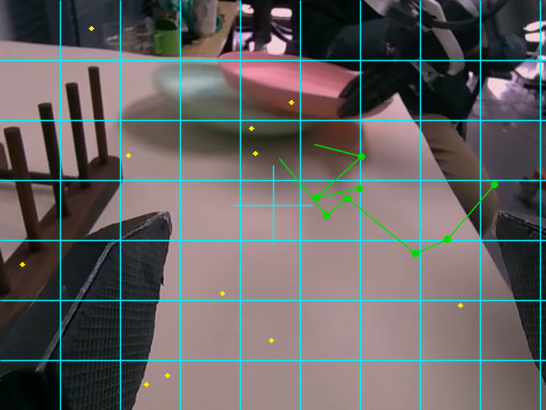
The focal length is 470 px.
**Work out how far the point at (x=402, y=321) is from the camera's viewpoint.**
Approx. 270 mm

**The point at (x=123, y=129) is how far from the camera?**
Approx. 454 mm

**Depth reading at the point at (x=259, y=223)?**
Approx. 342 mm

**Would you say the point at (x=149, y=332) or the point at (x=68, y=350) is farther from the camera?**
The point at (x=149, y=332)

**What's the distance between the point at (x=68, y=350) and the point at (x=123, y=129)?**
Approx. 419 mm

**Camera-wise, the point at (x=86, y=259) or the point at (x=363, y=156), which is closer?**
The point at (x=86, y=259)

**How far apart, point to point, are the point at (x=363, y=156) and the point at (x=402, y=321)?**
Approx. 217 mm

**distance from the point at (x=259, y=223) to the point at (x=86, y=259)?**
Approx. 269 mm

